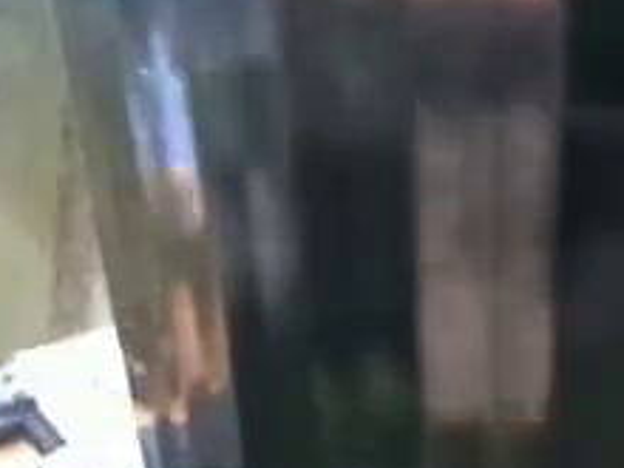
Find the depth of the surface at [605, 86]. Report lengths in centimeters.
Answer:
4.6
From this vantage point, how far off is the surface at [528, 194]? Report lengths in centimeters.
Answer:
5.0
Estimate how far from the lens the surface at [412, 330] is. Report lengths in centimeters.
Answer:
5.5
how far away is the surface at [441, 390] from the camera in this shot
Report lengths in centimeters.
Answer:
5.6
